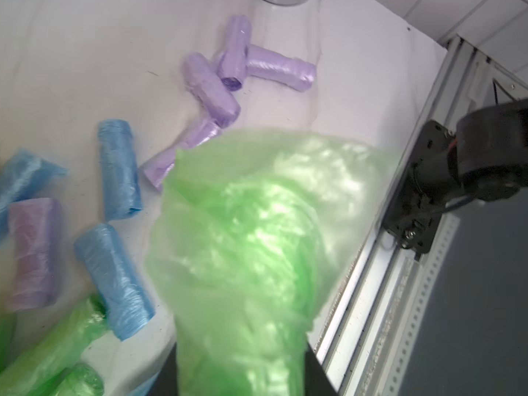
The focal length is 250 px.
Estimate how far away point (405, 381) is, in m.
0.296
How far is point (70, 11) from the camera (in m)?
0.351
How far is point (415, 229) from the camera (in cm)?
33.2
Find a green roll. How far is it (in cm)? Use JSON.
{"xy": [44, 361], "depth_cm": 22.5}
